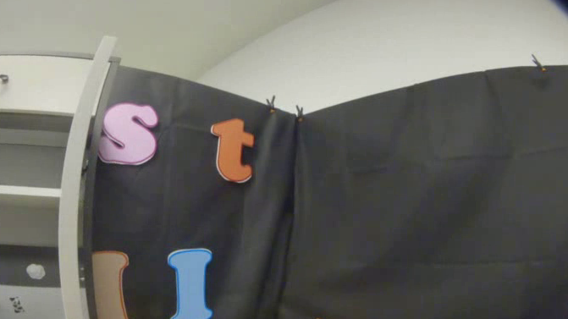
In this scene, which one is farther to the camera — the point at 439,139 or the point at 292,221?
the point at 292,221

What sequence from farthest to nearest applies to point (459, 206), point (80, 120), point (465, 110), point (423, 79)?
point (423, 79) → point (465, 110) → point (459, 206) → point (80, 120)

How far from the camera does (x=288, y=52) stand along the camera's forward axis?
163.4 cm

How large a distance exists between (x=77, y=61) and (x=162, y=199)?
19.32 inches

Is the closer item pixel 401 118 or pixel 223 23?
pixel 401 118

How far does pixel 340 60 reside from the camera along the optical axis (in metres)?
1.330

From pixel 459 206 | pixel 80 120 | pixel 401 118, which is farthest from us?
pixel 401 118

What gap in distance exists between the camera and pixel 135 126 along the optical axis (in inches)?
27.89

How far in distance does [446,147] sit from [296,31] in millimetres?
1382

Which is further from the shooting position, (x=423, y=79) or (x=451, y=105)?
(x=423, y=79)

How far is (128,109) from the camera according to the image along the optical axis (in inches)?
27.95

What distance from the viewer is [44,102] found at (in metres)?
0.313

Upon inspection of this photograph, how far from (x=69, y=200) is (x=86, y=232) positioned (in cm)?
22.5

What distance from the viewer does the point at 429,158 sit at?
0.763m

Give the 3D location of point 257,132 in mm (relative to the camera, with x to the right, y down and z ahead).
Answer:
(-97, -119, 1027)

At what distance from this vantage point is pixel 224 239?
80.2 centimetres

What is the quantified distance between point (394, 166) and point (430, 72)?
0.574 metres

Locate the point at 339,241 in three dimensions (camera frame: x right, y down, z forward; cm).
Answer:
(19.0, 29.7, 83.5)

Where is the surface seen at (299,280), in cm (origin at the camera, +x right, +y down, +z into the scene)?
(6.5, 47.8, 86.2)

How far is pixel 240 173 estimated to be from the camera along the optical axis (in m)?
0.906

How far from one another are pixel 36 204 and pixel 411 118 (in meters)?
1.076

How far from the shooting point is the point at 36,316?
13.03 inches

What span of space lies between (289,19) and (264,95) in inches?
31.72
